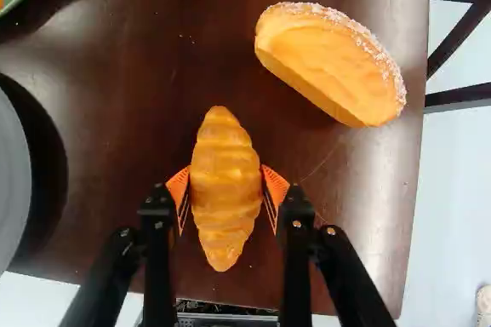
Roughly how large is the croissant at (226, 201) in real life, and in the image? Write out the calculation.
Real size ≈ 13.7 cm
Edge pixels: (222, 106), (229, 268)
Size in the image = √((229 − 222)² + (268 − 106)²) = 162 px
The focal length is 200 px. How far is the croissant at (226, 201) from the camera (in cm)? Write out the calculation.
Depth = focal length × real size ÷ size in the image = 200 × 13.7 ÷ 162 = 16.9 cm
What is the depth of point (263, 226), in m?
0.20
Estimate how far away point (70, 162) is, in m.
0.20
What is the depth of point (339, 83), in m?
0.15
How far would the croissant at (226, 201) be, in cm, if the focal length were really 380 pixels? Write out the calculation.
Depth = focal length × real size ÷ size in the image = 380 × 13.7 ÷ 162 = 32.1 cm
